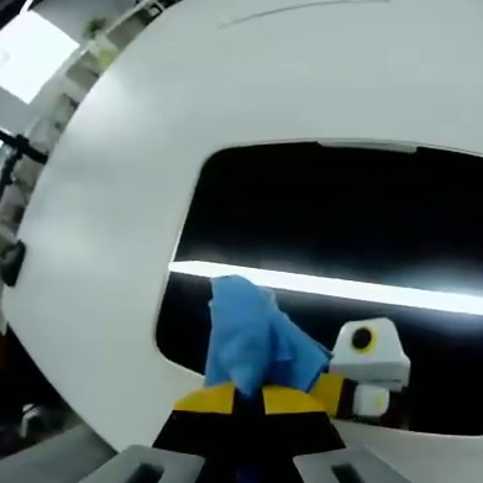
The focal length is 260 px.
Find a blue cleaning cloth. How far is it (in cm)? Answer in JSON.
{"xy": [258, 348], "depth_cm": 10.3}
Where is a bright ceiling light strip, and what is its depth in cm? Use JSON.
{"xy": [302, 283], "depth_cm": 13.4}
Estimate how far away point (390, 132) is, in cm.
13.3
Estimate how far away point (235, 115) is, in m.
0.201
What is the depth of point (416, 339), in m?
0.098
